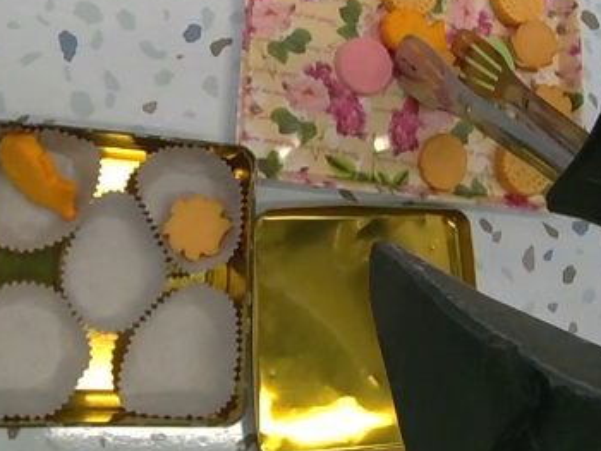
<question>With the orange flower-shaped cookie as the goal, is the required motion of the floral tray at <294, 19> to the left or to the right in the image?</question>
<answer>left</answer>
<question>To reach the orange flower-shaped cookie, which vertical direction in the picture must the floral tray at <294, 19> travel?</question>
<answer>down</answer>
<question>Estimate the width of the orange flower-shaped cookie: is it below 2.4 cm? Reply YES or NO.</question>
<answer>NO</answer>
